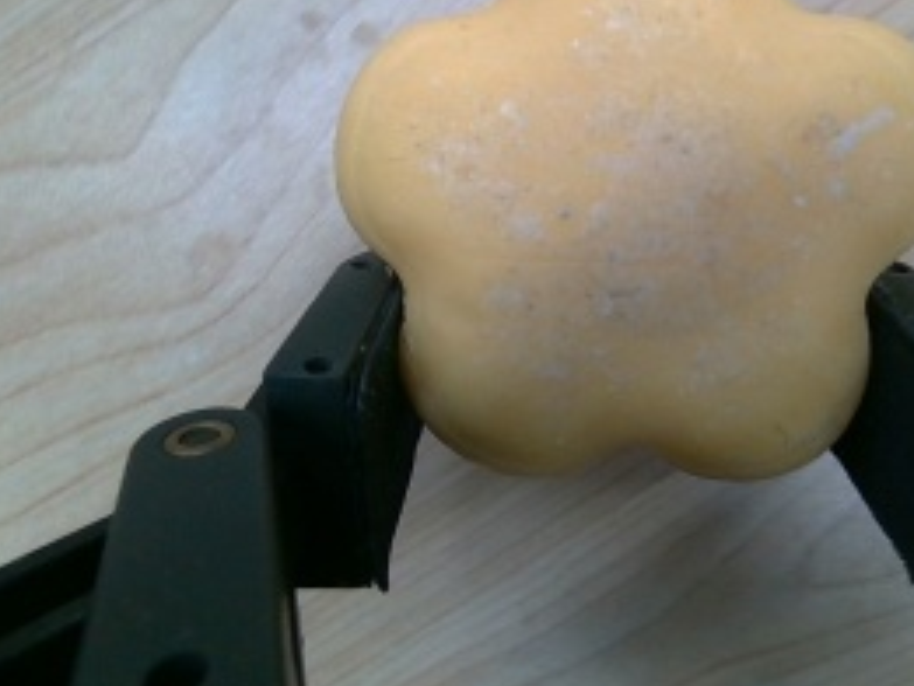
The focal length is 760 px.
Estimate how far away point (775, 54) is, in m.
0.06
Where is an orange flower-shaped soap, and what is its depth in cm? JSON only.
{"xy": [649, 148], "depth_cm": 6.3}
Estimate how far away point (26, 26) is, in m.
0.12
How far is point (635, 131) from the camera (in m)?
0.06
